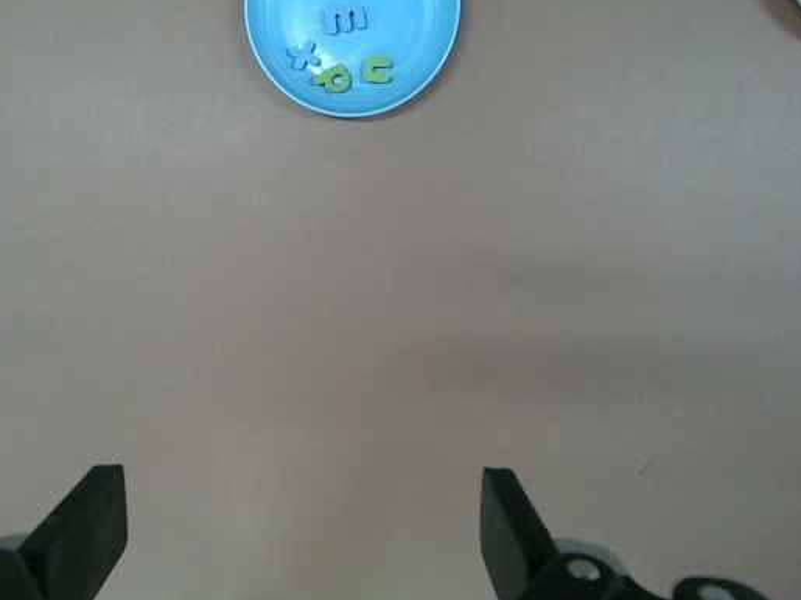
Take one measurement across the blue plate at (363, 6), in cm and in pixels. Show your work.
Real size ~ 20.1 cm
Edges: (243, 6), (461, 6)
Size in pixels = 461 - 243 = 218 px
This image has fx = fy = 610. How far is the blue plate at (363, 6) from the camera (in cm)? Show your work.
Depth = focal length * real size / size in pixels = 610 * 20.1 / 218 = 56.2 cm
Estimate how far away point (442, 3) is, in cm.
55.8
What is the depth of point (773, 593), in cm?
65.3
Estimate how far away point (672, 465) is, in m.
0.635
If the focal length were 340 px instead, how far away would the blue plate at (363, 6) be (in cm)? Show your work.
Depth = focal length * real size / size in pixels = 340 * 20.1 / 218 = 31.3 cm
